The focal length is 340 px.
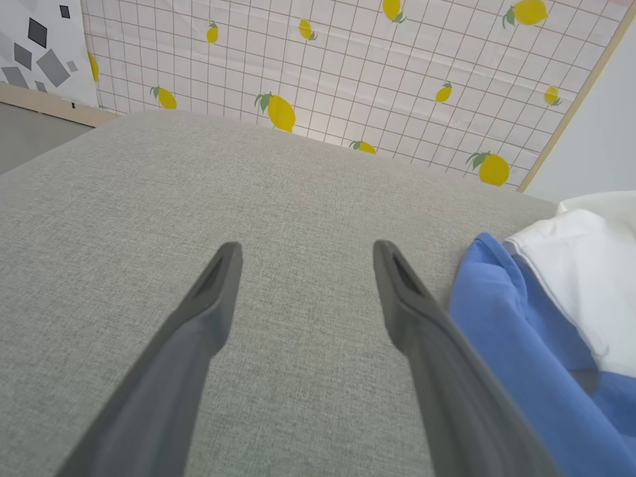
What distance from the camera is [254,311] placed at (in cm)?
18.7

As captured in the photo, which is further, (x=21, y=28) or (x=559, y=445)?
(x=21, y=28)

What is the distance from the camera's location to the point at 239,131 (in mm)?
383

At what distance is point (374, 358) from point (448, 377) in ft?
0.40

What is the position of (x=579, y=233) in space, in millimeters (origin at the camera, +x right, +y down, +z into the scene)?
(197, -4, 258)

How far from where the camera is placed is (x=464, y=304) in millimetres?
184

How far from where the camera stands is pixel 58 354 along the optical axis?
0.15 m

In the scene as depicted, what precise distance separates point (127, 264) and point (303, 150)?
235mm

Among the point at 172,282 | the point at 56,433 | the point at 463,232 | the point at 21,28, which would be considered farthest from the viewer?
the point at 21,28

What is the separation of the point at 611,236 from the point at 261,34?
799 mm

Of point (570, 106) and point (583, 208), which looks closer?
point (583, 208)

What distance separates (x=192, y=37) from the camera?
2.631 ft

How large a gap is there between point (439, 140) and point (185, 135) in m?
0.71

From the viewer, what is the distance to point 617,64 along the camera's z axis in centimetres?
81.0

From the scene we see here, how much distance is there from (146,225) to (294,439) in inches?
6.56

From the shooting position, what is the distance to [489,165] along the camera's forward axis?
0.90m

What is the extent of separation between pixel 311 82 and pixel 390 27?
0.22 m

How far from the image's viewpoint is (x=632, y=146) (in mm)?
921

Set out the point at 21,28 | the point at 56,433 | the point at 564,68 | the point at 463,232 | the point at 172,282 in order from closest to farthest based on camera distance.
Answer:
the point at 56,433 < the point at 172,282 < the point at 463,232 < the point at 564,68 < the point at 21,28

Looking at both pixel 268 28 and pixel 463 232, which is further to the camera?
pixel 268 28

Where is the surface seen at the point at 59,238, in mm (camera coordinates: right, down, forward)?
(-169, 0, 203)

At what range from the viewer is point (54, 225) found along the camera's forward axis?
0.21 metres

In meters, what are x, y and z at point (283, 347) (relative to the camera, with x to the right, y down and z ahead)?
(-0.018, 0.057, 0.175)
